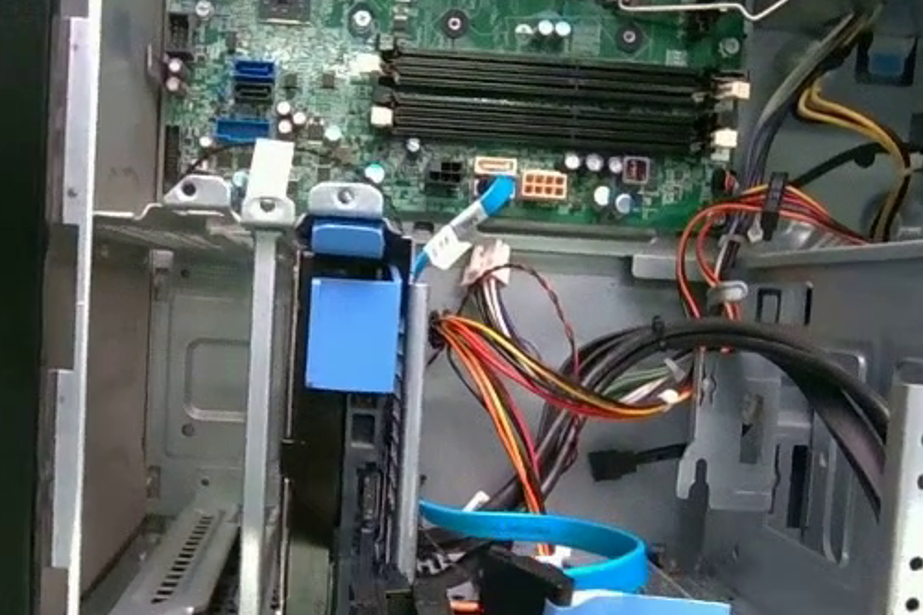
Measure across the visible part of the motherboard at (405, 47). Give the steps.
True size ≈ 24.5 cm
Edge pixels: (166, 41), (741, 56)
Size in pixels = sqrt((741 - 166)^2 + (56 - 41)^2) = 575 px
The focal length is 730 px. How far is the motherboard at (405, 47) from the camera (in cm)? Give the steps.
Distance from the camera = focal length * true size / size in pixels = 730 * 24.5 / 575 = 31.1 cm
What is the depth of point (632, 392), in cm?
29.3
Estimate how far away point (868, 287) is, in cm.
23.3
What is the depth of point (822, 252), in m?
0.249
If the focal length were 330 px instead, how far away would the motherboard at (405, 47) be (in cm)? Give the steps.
Distance from the camera = focal length * true size / size in pixels = 330 * 24.5 / 575 = 14.1 cm
